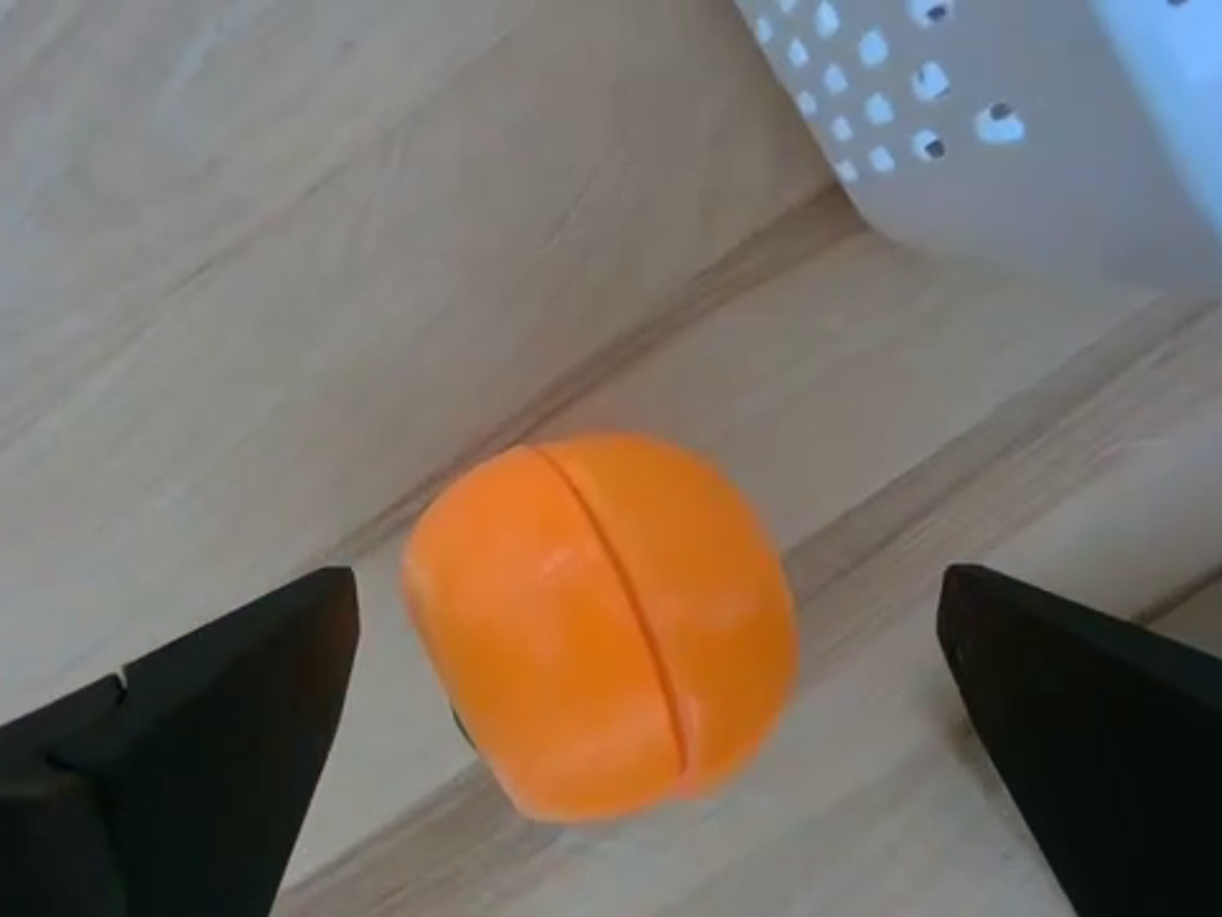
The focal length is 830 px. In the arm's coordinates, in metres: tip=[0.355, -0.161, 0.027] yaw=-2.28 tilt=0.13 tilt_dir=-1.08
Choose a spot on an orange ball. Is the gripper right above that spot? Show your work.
Orange ball: pixel (602, 625)
Where the gripper would land: (657, 611)
Gap right in the picture ≈ -0.008 m
Gap up in the picture ≈ 0.003 m
Picture right, in the arm's axes = (cos(yaw), sin(yaw)) = (cos(-2.28), sin(-2.28)) = (-0.651, -0.759)
Picture up, in the arm's axes = (-sin(yaw), cos(yaw)) = (0.759, -0.651)
Move = gap right × picture right + gap up × picture up = -0.008 × (-0.651, -0.759) + 0.003 × (0.759, -0.651) = (0.007, 0.004) m
New position = tip + move = (0.355, -0.161) + (0.007, 0.004) = (0.362, -0.157) m
Distance to move = √(0.007² + 0.004²) = 0.008 m
Lined up (within 0.02 m)? 0.008 < 0.02, so yes
